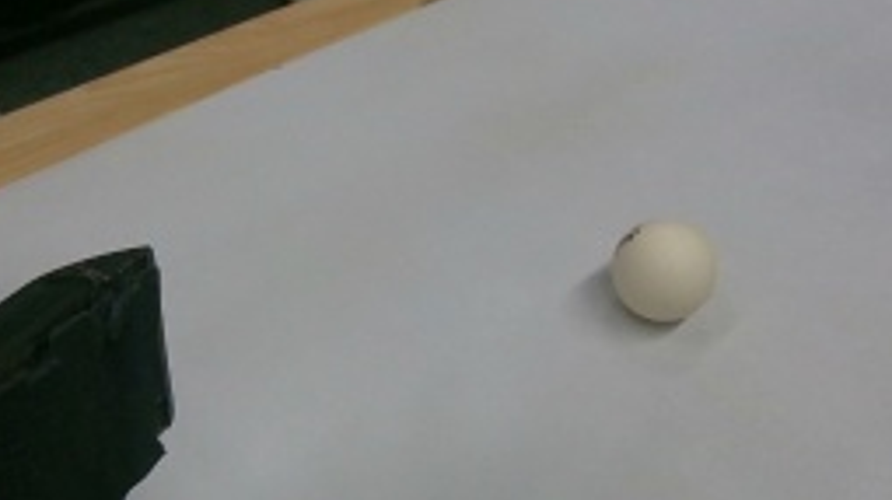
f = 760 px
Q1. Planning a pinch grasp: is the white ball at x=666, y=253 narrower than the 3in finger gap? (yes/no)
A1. Yes

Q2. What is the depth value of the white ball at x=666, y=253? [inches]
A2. About 11.1in

